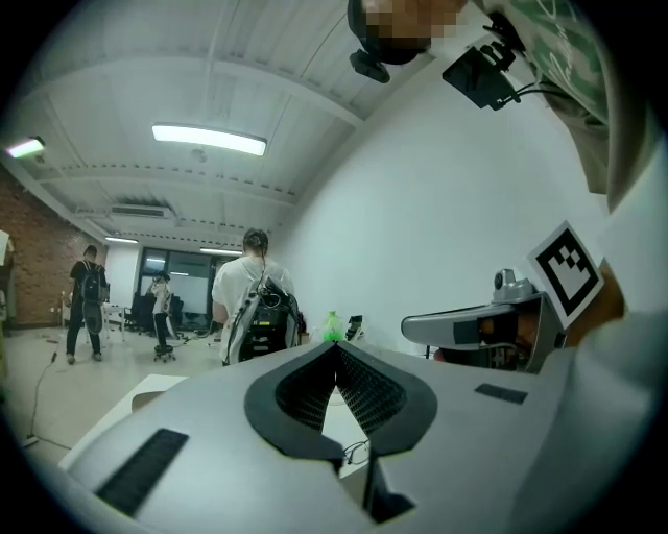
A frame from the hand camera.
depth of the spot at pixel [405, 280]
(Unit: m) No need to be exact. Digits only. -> 0.8
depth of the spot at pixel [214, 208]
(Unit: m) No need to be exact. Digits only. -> 2.7
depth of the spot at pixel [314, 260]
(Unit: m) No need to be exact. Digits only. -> 1.8
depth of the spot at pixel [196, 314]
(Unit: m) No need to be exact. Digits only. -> 3.6
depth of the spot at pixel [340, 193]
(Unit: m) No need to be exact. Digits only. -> 1.5
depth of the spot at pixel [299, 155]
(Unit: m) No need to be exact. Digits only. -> 1.9
